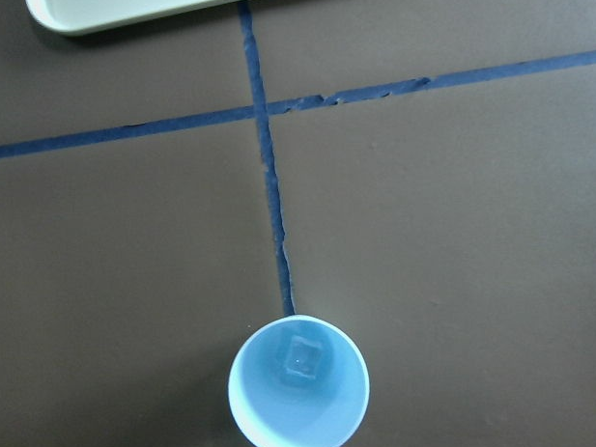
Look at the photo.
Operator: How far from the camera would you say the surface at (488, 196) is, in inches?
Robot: 13.1 in
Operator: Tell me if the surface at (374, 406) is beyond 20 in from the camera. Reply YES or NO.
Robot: NO
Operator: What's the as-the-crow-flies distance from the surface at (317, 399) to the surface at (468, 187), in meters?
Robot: 0.189 m
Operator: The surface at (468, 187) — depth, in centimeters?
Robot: 33.4 cm
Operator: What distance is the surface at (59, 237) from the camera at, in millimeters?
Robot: 336 mm
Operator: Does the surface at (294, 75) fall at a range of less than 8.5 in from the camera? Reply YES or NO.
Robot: NO
